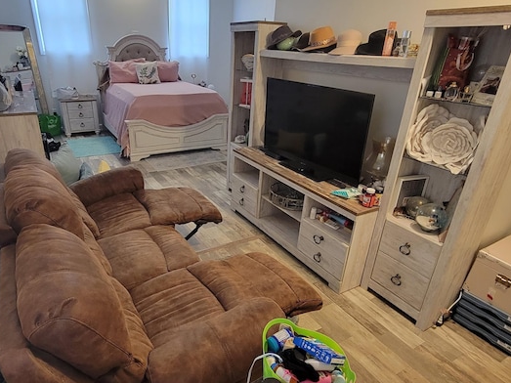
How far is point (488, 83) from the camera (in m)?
1.654
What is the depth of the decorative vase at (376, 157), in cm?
229.9
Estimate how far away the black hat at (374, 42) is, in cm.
210.7
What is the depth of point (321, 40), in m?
2.404
